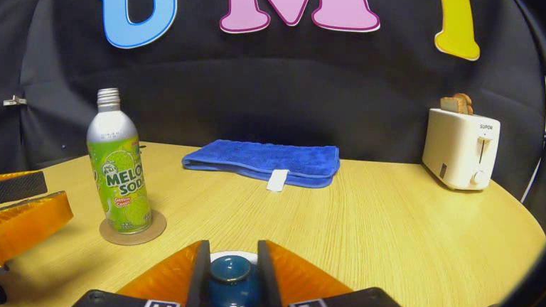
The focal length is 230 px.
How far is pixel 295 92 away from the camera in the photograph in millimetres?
564

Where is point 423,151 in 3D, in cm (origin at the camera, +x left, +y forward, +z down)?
(-43.1, 54.7, -0.1)

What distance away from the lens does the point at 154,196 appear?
1.247ft

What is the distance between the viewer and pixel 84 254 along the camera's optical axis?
0.602ft

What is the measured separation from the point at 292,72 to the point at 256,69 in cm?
9.4

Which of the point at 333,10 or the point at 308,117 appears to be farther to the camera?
the point at 308,117

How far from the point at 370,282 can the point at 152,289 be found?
0.710 feet

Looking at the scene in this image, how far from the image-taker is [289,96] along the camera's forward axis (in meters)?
0.570

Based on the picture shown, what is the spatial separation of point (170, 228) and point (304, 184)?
0.275 m

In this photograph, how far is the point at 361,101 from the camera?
535 millimetres

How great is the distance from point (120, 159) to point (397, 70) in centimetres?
59.4

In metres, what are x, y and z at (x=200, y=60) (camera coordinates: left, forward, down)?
(0.191, 0.558, -0.294)

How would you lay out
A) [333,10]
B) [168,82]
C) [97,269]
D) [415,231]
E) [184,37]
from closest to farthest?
[97,269] → [415,231] → [333,10] → [184,37] → [168,82]

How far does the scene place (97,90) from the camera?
659mm

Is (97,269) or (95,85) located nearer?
(97,269)

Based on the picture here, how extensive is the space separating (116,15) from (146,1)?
5.43 inches

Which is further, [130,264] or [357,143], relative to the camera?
[357,143]

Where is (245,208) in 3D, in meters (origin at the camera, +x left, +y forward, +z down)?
(0.043, 0.363, 0.103)

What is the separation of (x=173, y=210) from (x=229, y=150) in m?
0.336

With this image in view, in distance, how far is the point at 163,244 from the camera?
24.3 cm

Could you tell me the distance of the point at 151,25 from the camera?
1.647 ft

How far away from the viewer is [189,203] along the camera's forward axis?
0.368 m

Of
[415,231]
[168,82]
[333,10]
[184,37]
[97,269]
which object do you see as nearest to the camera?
[97,269]
